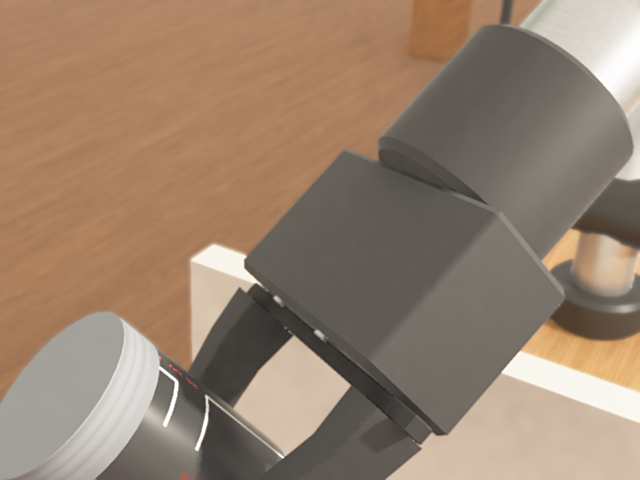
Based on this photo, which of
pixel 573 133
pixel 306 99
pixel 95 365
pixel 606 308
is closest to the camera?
pixel 95 365

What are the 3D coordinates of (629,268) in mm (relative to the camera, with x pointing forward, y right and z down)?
(769, 254, 23)

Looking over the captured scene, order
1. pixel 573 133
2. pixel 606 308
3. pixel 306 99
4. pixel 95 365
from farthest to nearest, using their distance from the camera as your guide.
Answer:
1. pixel 306 99
2. pixel 606 308
3. pixel 573 133
4. pixel 95 365

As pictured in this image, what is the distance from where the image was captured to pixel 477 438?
0.431m

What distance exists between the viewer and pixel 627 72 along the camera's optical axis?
315mm

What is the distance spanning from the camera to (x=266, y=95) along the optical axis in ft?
10.748

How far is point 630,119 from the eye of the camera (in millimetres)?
728

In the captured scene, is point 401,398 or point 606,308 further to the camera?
point 606,308

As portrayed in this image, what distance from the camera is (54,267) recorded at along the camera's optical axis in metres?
2.192

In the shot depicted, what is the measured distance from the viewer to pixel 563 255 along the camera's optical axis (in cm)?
90.7

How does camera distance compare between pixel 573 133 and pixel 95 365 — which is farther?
pixel 573 133

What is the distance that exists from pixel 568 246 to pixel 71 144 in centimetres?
215.7

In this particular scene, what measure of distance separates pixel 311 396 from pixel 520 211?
0.209 meters

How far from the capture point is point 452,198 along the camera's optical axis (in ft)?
0.962

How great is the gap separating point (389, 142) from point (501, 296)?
6.8 cm

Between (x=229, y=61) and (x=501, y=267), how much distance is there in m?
3.392

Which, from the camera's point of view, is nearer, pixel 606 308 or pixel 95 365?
pixel 95 365

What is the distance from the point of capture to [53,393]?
283 mm

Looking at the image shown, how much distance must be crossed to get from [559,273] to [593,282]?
0.124 feet

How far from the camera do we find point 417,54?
3740 millimetres

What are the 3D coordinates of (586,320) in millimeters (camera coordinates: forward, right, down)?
(772, 220, 66)

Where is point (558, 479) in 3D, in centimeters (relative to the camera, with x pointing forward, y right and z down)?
(41.7, 10.6, 10.7)
